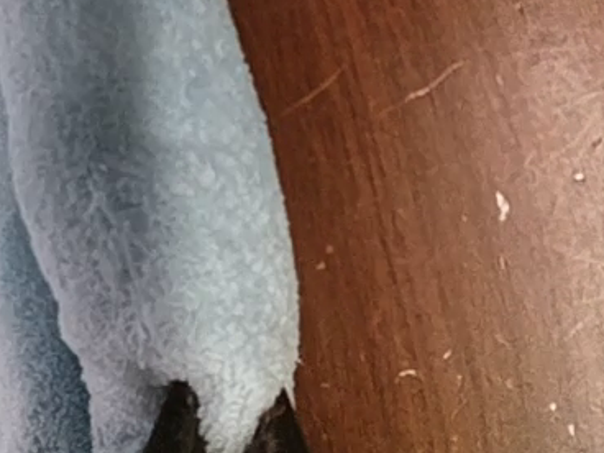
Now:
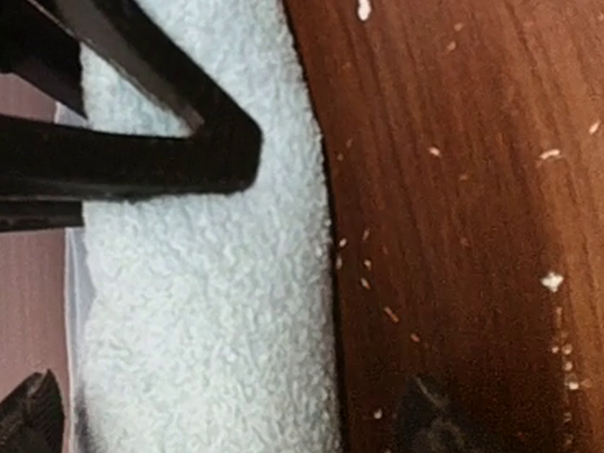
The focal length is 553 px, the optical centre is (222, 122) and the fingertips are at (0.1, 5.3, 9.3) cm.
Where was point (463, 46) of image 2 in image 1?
[333, 269]
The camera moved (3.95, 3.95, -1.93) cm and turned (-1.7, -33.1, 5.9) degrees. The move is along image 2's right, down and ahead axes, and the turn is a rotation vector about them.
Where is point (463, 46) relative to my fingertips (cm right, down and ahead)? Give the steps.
Same point in image 1: (333, 269)
Lens distortion: large, but it mostly cancels out here
Without the rotation = (333, 269) rotated by (1.7, 33.1, -5.9) degrees = (784, 266)
Parallax in x = 784 - 463 = 321 px
Pixels from centre = 784 - 222 = 562 px
Depth = (focal length · move right - pixels from centre · move ahead) / parallax = (553 · 3.95 - 562 · (-1.93)) / 321 = (2184.35 - (-1084.66)) / 321 = 3269.01 / 321 = 10.2 cm
Right of the camera ≈ 4.8 cm
Down from the camera ≈ -1.5 cm
Offset = (right, down, depth) - fingertips = (4.8, -1.5, 10.2) - (0.1, 5.3, 9.3) = (4.7, -6.8, 0.9) cm
Would closing now pinch that exact spot? no
